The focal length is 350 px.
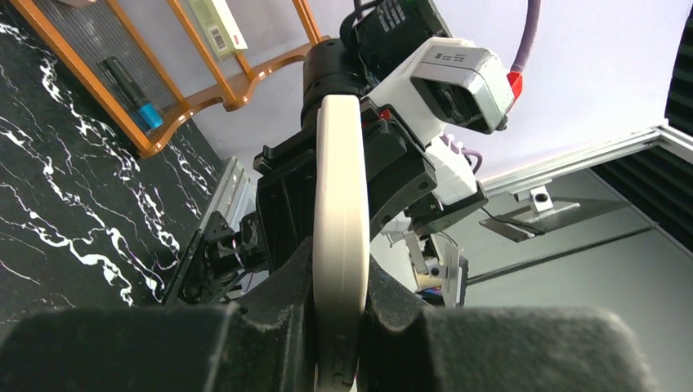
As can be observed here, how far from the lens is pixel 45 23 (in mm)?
397

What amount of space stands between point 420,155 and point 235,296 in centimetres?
50.5

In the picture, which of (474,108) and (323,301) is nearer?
(323,301)

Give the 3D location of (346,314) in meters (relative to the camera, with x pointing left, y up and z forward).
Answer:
(-0.001, -0.025, 0.076)

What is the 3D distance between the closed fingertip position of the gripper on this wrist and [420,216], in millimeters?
401

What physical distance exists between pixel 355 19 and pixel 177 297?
0.416 m

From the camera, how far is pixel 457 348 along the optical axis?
0.104ft

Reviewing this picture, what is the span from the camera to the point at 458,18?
0.635 metres

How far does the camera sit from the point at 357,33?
0.838ft

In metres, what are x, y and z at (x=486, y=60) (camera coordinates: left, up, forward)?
(-0.070, 0.066, 0.167)

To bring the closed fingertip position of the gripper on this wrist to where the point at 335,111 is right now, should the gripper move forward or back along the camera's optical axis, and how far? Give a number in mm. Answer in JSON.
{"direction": "back", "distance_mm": 45}

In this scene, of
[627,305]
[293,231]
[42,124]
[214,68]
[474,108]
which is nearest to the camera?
[474,108]

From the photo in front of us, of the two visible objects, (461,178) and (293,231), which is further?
(461,178)

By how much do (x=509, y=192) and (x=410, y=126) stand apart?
29.04 inches

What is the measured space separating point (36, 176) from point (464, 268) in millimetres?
774

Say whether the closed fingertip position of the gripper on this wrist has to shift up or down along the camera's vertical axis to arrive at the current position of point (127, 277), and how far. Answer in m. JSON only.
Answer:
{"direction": "down", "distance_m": 0.075}

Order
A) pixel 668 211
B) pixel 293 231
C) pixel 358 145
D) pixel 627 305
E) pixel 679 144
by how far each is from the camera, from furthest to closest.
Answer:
pixel 668 211 → pixel 627 305 → pixel 679 144 → pixel 293 231 → pixel 358 145

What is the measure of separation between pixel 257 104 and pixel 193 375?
0.735 metres

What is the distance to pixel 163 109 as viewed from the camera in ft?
1.889

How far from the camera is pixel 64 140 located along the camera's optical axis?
398 mm

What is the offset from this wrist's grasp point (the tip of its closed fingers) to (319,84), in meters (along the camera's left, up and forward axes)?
(0.013, 0.100, 0.105)

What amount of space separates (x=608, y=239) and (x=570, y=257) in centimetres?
36.9

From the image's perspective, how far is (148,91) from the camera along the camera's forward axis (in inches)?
21.73

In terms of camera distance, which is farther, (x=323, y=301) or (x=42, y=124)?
(x=42, y=124)

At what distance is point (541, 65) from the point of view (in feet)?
2.284

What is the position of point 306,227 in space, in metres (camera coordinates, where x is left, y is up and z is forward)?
(0.020, -0.017, 0.210)

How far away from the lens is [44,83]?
0.398 m
